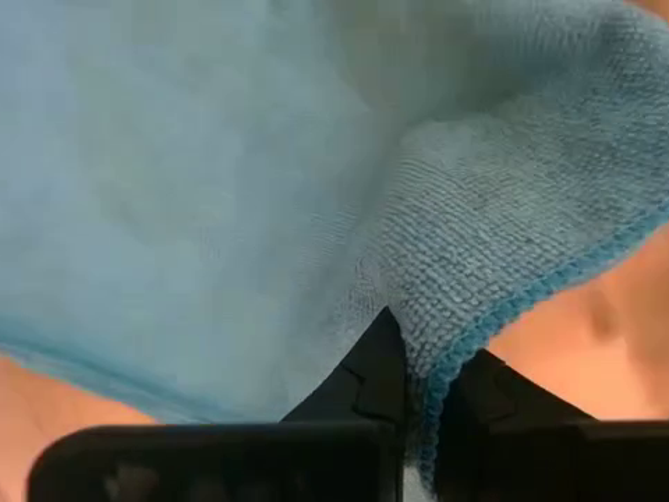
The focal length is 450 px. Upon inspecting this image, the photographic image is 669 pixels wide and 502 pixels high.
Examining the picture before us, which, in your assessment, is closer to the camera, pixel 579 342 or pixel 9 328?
pixel 579 342

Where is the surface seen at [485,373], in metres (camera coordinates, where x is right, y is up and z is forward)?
(0.024, -0.019, 0.070)

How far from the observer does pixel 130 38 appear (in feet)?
0.554

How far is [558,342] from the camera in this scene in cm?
16.7

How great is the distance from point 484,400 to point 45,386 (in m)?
0.234

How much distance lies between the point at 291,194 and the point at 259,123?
0.092ft

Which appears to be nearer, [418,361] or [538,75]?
[418,361]

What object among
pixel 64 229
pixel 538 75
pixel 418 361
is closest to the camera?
pixel 418 361

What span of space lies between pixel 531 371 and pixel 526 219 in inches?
3.86

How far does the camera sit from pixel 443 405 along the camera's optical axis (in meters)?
0.075

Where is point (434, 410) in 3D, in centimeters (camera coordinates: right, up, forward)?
(1.8, -2.8, 8.0)

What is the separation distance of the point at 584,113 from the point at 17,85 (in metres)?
0.197

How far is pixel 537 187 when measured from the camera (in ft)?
0.346

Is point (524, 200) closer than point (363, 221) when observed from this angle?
Yes

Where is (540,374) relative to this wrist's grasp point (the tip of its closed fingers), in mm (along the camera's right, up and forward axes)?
(60, -31, 64)

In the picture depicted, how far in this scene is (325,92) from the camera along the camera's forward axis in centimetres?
16.2

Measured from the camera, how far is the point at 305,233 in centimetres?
17.7

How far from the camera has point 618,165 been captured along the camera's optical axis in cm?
10.1

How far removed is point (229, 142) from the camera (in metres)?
0.173

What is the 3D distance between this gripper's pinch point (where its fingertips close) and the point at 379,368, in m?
0.037

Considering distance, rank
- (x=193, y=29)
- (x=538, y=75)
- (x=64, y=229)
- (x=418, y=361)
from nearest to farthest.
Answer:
(x=418, y=361) → (x=538, y=75) → (x=193, y=29) → (x=64, y=229)

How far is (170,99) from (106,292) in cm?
8.4

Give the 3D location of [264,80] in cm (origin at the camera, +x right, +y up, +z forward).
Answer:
(-2.5, 6.1, 16.5)

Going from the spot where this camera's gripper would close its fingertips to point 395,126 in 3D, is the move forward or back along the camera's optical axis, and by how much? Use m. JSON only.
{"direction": "forward", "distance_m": 0.050}

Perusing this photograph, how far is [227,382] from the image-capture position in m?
0.200

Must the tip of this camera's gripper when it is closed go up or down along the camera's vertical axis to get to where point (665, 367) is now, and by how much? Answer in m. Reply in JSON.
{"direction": "down", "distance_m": 0.026}

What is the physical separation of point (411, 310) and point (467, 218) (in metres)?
0.027
